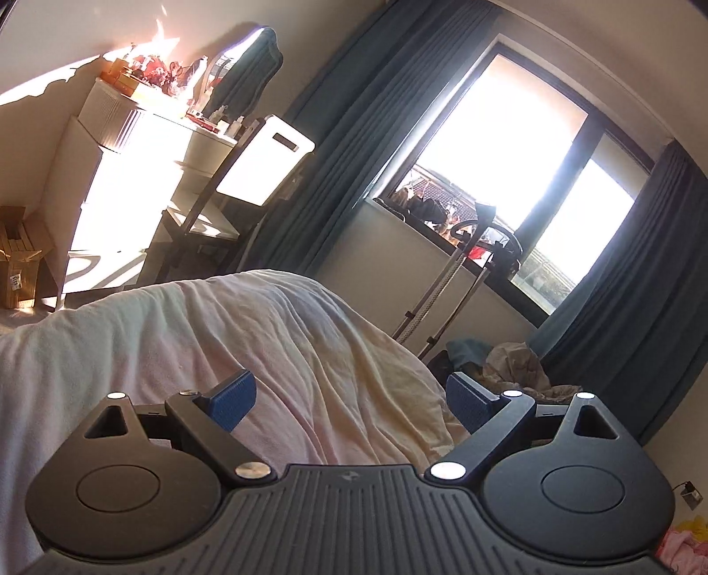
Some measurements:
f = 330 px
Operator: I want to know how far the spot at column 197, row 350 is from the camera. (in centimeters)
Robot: About 29.8 centimeters from the camera.
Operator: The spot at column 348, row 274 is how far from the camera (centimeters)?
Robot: That's 182.1 centimeters.
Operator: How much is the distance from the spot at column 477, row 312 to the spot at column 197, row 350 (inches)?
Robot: Close to 63.1 inches.
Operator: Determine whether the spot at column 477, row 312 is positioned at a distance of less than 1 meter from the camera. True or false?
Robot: false
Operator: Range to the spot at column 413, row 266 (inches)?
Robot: Its depth is about 67.4 inches.
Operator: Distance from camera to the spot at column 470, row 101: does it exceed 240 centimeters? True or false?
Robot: false
